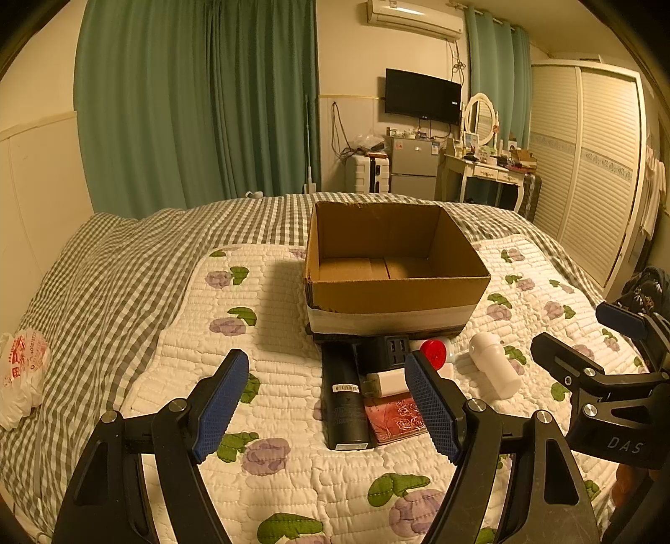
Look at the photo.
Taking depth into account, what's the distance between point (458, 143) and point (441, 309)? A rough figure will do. Roughly 2.24 m.
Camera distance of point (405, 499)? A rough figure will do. Roughly 0.15 m.
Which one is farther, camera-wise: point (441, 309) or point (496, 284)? Point (496, 284).
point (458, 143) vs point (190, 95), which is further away Point (458, 143).
